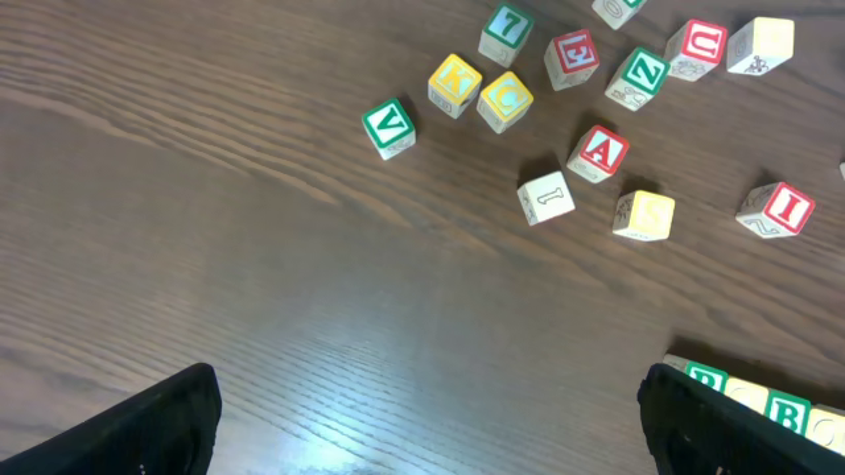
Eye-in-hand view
1. What forward advance puts the fingertips level with the block near (775, 210)? A rough figure will do.
9 inches.
2. How far ahead of the fingertips is the yellow-faced cube near (643, 209), measured along the gripper's pointing direction? A rough figure will do.
9 inches.
3. Does the end effector need a leftward or rightward shift to align with the block near (775, 210)?
Right.
4. Determine whether the yellow-faced cube near (643, 209) is positioned to the right of the gripper in the frame.
Yes.
